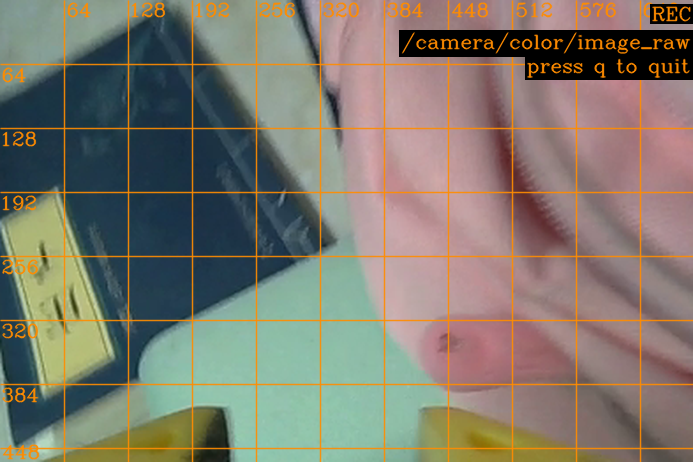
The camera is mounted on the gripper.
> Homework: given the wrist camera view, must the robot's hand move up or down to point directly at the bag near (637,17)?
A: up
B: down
A
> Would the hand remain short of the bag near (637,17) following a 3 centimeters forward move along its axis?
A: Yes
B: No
A
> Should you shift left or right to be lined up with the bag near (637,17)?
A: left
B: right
B
